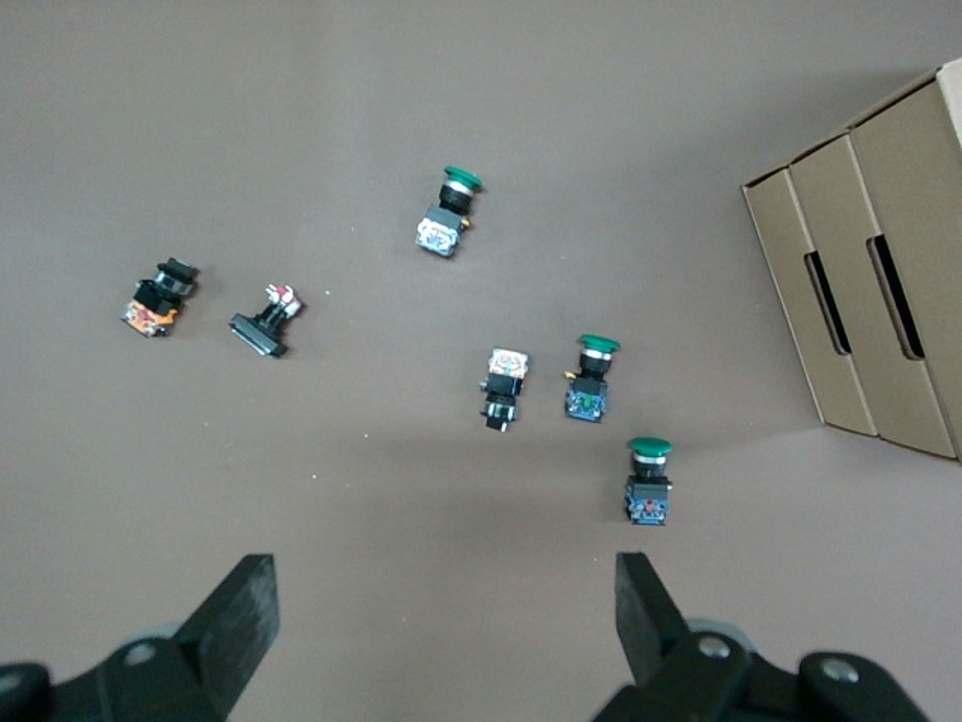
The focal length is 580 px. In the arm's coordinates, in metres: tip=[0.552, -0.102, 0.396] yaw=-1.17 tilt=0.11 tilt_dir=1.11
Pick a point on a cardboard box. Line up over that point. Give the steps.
Cardboard box: pixel (860, 217)
Going straight down, the gripper lands at: (499, 414)
Offset right in the image ≈ 0.255 m
Offset up in the image ≈ 0.148 m
Image right, in the arm's axes = (cos(yaw), sin(yaw)) = (cos(-1.17), sin(-1.17)) = (0.390, -0.921)
Image up, in the arm's axes = (-sin(yaw), cos(yaw)) = (0.921, 0.390)
Move = offset right × image right + offset up × image up = 0.255 × (0.390, -0.921) + 0.148 × (0.921, 0.390) = (0.236, -0.177) m
Goal = tip + move = (0.552, -0.102) + (0.236, -0.177) = (0.788, -0.279) m
Length of the move = √(0.236² + (-0.177)²) = 0.295 m
Lined up already (within 0.02 m)? 0.295 ≥ 0.02, so no
